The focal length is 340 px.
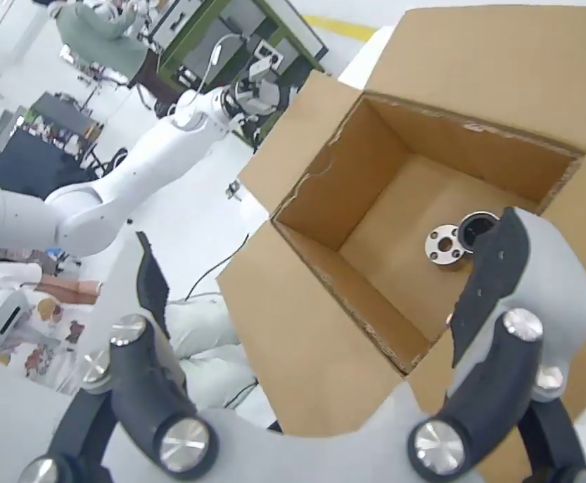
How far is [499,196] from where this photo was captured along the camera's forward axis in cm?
41.4

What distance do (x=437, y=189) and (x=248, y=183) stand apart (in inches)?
12.05

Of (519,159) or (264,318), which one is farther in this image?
(264,318)

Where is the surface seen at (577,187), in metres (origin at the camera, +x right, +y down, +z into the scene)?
(0.210, -0.039, 0.219)

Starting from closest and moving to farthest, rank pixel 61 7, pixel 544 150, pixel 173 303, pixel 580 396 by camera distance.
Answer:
1. pixel 580 396
2. pixel 544 150
3. pixel 173 303
4. pixel 61 7

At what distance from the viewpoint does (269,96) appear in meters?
0.579

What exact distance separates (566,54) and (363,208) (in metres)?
0.361

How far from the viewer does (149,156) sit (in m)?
0.613

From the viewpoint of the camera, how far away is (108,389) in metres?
0.081

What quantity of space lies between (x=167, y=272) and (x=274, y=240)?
2.076 meters

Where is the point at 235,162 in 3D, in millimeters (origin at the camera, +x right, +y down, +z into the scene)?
(-422, -559, 2364)

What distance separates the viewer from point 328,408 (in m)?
0.312

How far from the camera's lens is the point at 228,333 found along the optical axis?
1.034m

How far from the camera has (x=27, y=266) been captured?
923mm

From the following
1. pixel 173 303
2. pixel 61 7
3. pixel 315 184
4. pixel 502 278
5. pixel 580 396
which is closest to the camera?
pixel 502 278

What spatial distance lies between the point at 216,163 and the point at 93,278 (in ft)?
5.588

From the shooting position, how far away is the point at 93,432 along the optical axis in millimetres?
77

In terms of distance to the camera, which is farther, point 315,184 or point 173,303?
point 173,303

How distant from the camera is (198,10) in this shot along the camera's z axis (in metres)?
1.749

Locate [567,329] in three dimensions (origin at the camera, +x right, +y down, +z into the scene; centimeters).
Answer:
(6.2, 2.1, 7.0)

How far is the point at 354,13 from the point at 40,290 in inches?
88.95

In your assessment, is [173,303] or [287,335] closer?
[287,335]

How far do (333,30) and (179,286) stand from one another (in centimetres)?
197.4
